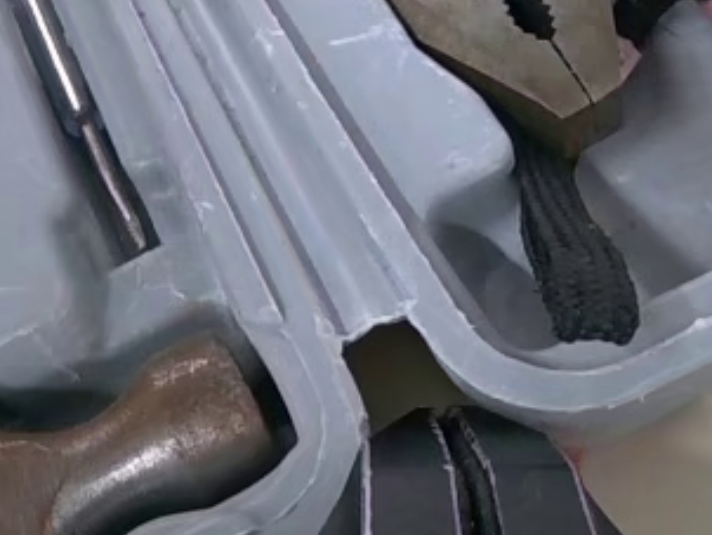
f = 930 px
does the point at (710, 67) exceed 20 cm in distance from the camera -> No
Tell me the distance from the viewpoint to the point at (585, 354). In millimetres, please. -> 91 mm
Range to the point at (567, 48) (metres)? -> 0.112 m
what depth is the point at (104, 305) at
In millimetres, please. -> 113 mm
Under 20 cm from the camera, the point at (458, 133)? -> Yes
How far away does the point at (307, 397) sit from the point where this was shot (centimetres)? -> 9.5 cm
